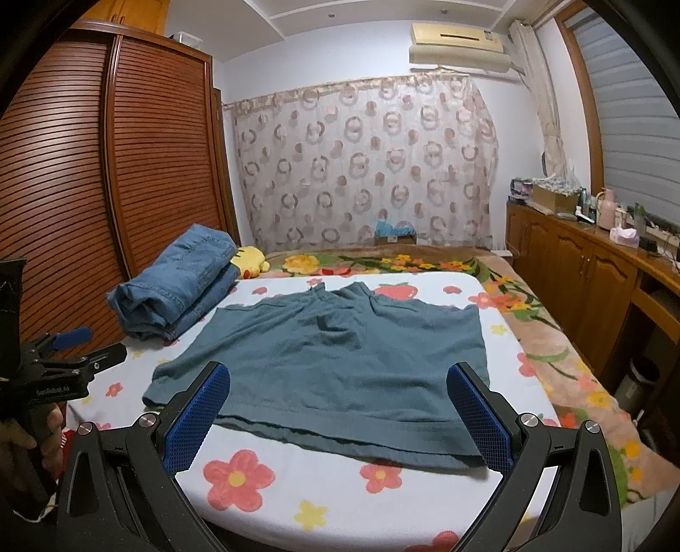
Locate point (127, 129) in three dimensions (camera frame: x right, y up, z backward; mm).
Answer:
(-772, 602, -653)

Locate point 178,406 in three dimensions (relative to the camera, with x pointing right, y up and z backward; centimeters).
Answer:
(-5.3, -3.9, -7.6)

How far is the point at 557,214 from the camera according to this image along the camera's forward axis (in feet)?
3.720

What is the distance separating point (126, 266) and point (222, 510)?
936 mm

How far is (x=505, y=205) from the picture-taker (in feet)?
5.624

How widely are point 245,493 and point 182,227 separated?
3.820 feet

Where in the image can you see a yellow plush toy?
(251, 261)

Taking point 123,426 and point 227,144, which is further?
point 227,144

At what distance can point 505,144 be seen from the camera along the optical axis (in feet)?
5.061

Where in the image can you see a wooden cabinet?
[595, 272]

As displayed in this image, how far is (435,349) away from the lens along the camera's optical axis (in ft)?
0.976

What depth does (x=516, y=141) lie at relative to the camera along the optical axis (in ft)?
4.955

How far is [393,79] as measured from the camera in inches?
60.56

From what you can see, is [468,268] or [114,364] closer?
[114,364]

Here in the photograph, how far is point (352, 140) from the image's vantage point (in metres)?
1.770

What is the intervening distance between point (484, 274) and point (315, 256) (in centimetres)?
73.7

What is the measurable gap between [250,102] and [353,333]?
7.394ft

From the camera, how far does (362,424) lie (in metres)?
0.211

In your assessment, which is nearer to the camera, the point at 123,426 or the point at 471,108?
the point at 123,426
